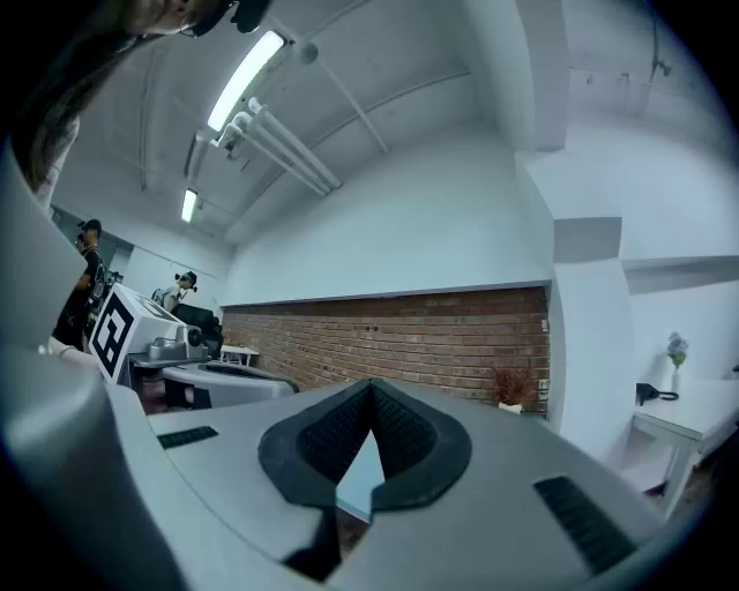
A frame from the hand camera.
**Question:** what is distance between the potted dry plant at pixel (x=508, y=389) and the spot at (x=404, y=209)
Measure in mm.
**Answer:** 1302

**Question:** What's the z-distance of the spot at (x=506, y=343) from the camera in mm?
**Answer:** 787

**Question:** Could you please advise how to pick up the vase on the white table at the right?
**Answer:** Gently, upright, by its body

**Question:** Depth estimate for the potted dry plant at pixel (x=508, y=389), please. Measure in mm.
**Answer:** 592

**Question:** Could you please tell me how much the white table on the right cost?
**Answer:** The photo can't show its price.

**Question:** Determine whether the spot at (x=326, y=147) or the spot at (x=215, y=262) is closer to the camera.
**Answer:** spot at (x=326, y=147)

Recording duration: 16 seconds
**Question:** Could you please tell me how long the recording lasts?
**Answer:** The recording lasts 16 seconds.

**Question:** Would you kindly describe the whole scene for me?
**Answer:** This is a fisheye view of a white-walled room with a low section of red brick, ceiling pipes and bright strip lights. Dark gripper jaws are in the foreground, with a few people and a device bearing a black-and-white marker on the left. A white table holding flowers in a vase stands on the right.

